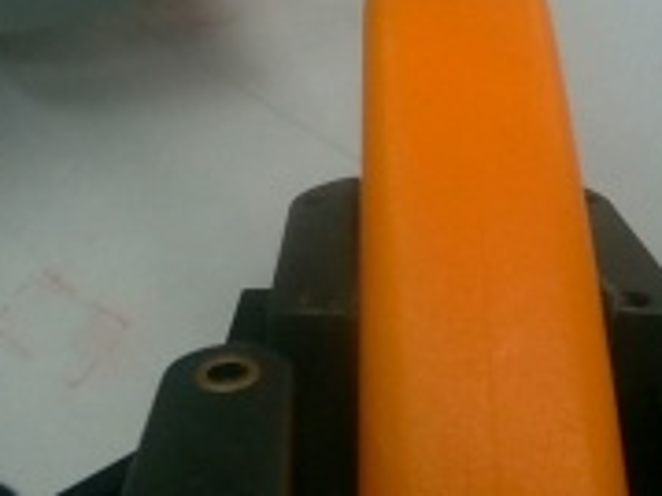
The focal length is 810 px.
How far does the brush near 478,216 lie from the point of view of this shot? 8 centimetres
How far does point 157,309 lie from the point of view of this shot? 24 centimetres
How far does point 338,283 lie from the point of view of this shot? 8 centimetres
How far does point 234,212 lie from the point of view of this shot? 26 centimetres
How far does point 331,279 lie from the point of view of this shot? 8 centimetres
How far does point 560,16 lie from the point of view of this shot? 28 centimetres
